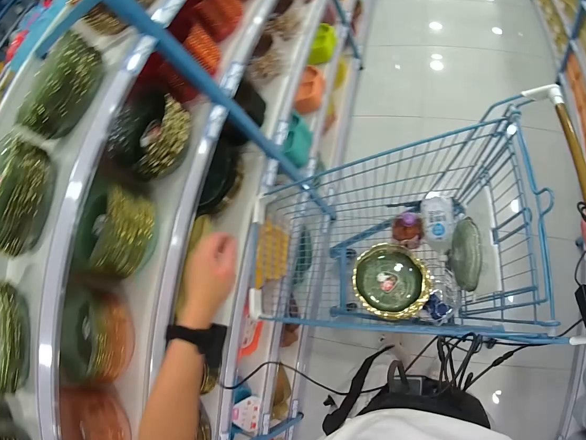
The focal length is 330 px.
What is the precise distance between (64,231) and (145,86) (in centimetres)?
38.7

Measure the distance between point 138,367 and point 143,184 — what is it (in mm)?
398

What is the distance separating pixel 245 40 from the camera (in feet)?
2.695

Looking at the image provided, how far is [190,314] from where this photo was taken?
1.418 feet

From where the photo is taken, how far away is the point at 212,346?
0.454 metres

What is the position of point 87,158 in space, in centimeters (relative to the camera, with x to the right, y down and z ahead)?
(-35.0, -11.1, 46.2)

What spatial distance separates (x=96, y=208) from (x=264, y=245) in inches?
19.92

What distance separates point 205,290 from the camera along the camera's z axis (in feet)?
1.501

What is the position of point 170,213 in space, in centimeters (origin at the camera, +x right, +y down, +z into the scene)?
(-27.5, -1.8, 68.9)

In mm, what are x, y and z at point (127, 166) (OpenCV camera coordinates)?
(-356, -119, 623)

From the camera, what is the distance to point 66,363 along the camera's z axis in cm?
56.4

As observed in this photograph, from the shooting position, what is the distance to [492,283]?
629 mm

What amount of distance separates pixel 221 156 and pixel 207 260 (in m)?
0.526

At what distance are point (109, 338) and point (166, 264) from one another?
202 millimetres

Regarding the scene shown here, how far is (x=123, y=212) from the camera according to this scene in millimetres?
567

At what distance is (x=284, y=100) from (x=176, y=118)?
0.531m

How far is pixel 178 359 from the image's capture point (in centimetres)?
39.1

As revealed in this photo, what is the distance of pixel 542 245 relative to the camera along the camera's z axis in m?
0.451
